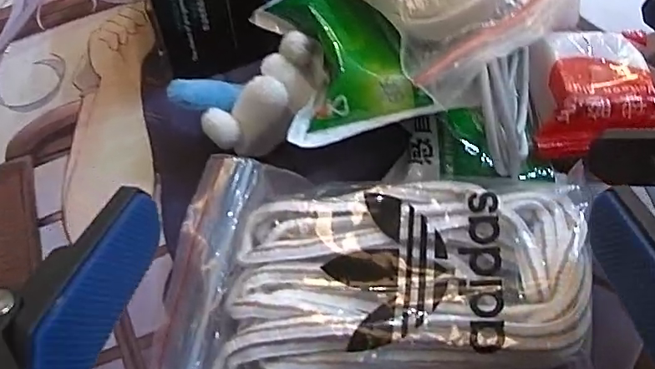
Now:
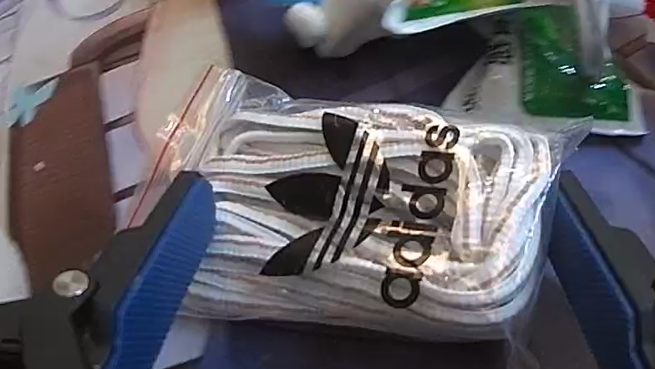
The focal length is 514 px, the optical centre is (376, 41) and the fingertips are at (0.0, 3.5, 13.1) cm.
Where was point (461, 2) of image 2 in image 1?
[367, 109]
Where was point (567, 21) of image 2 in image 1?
[480, 120]
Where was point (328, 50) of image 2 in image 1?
[245, 152]
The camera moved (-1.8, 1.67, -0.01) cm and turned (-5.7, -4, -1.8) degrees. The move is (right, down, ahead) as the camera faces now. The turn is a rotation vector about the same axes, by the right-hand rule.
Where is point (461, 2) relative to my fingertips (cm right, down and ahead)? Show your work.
In image 1: (367, 109)
Lens distortion: small
With the camera's turn undone = (367, 109) rotated by (5.7, 4, 1.8) degrees = (402, 58)
Parallax in x = 402 − 461 = -59 px
Pixels from centre = 402 − 376 = 26 px
Depth = (focal length × move right − pixels from centre × move ahead) ÷ parallax = (514 × (-1.8) − 26 × (-0.01)) ÷ (-59) = (-925.2 − (-0.26)) ÷ (-59) = -924.94 ÷ (-59) = 15.7 cm
Right of the camera = (x − centre x) × depth ÷ focal length = (461 − 376) × 15.7 ÷ 514 = 2.6 cm
Down from the camera = (y − centre y) × depth ÷ focal length = (2 − 41) × 15.7 ÷ 514 = -1.2 cm
Offset = (right, down, depth) − fingertips = (2.6, -1.2, 15.7) − (0.0, 3.5, 13.1) = (2.6, -4.7, 2.6) cm
Between the fingers? no
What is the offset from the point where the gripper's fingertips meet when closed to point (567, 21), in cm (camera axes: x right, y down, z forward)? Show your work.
In image 1: (480, 120)
Lens distortion: too large to triangulate
Depth ≈ 15.4 cm
Right of the camera ≈ 6.0 cm
Down from the camera ≈ -0.6 cm
Offset = (right, down, depth) − fingertips = (6.0, -0.6, 15.4) − (0.0, 3.5, 13.1) = (6.0, -4.1, 2.3) cm
Between the fingers? no
